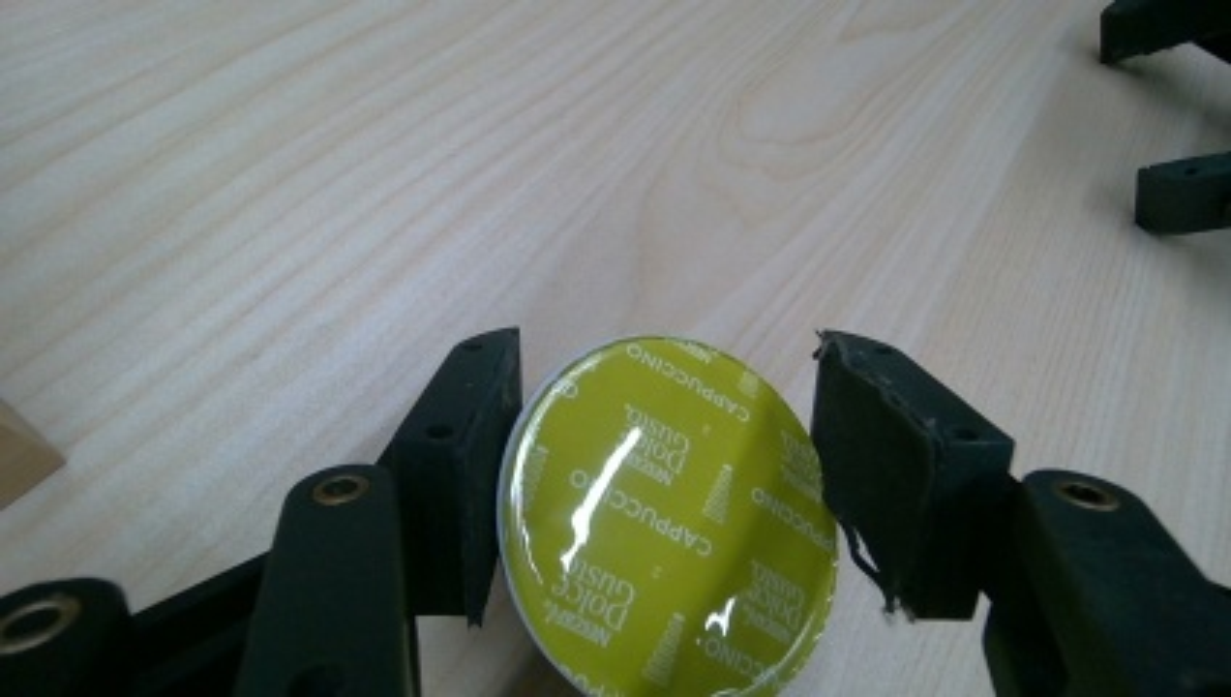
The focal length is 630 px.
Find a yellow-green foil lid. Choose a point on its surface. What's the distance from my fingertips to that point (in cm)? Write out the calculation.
Where the fingertips would meet: at (669, 390), depth ~ 11.4 cm
Yellow-green foil lid: at (669, 553), depth ~ 7.4 cm
Ahead = object depth - fingertip depth = 7.4 - 11.4 = -4.0 cm
Right of the fingertips ~ -0.3 cm
Down from the fingertips ~ 1.6 cm
Total distance = sqrt(ahead**2 + right**2 + down**2) = sqrt((-4.0)**2 + (-0.3)**2 + 1.6**2) = 4.3 cm
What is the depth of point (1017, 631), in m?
0.06
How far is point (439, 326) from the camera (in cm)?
13.5
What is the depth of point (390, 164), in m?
0.15
